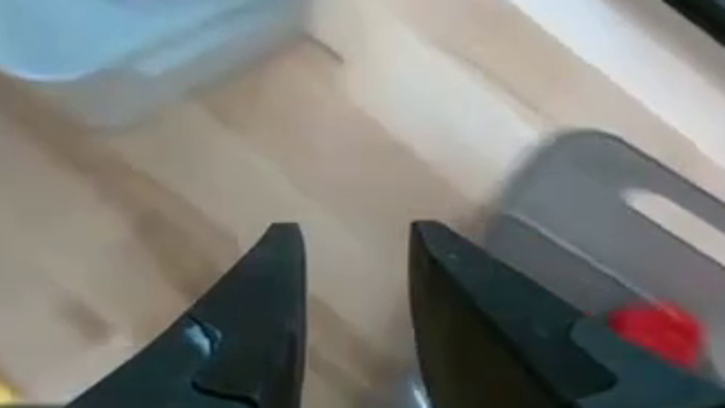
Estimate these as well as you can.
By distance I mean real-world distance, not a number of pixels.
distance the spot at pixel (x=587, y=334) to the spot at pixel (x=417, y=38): 25.7cm
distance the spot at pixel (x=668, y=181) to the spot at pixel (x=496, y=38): 11.7cm
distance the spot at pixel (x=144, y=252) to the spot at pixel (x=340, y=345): 8.4cm
